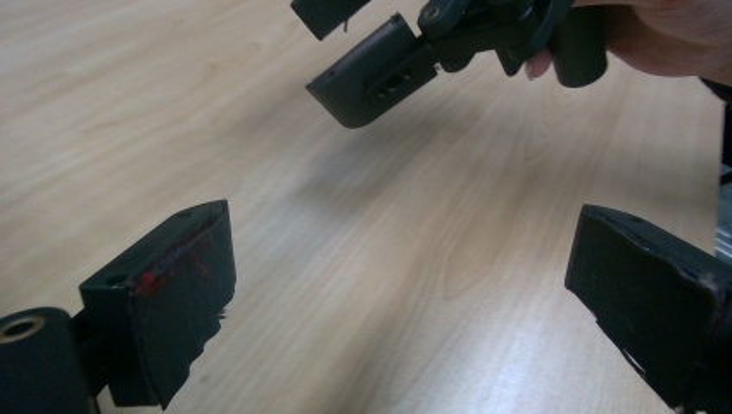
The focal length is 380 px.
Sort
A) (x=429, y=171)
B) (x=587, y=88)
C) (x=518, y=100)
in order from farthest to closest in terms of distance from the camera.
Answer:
(x=587, y=88), (x=518, y=100), (x=429, y=171)

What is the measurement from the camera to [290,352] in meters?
0.165

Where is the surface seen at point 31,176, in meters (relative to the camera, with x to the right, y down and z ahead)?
(-0.179, -0.016, 0.199)

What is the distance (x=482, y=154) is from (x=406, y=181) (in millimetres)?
64

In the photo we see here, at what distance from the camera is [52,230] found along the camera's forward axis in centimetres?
18.2

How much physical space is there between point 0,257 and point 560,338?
269mm

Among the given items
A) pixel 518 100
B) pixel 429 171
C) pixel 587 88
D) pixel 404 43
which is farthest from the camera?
pixel 587 88

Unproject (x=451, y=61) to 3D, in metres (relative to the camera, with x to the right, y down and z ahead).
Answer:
(0.028, -0.048, 0.123)

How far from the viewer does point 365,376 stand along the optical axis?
0.535 ft

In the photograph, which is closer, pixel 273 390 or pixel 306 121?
pixel 273 390

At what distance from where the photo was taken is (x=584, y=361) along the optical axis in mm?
181

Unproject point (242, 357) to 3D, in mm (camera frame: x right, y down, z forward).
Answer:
(-53, 65, 160)

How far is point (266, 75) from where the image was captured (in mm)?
278

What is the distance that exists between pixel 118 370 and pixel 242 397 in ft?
0.344

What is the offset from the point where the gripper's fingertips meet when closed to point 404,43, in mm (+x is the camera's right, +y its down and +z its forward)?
(3, -61, 9)

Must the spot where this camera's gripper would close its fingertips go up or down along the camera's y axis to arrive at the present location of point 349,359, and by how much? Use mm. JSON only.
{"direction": "down", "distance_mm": 60}

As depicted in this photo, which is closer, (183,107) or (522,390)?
(522,390)

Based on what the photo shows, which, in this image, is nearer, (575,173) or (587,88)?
(575,173)

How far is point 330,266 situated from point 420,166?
9.4 cm

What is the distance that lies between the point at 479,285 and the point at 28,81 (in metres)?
0.306

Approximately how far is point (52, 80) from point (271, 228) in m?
0.186

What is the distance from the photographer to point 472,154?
0.259 m

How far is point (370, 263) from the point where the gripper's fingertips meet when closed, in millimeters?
87

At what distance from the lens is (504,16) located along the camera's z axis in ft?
0.353

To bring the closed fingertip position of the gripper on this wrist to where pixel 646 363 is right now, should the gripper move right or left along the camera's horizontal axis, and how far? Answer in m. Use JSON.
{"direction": "right", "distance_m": 0.045}

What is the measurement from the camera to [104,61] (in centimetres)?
26.2

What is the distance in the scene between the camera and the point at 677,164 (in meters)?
0.282
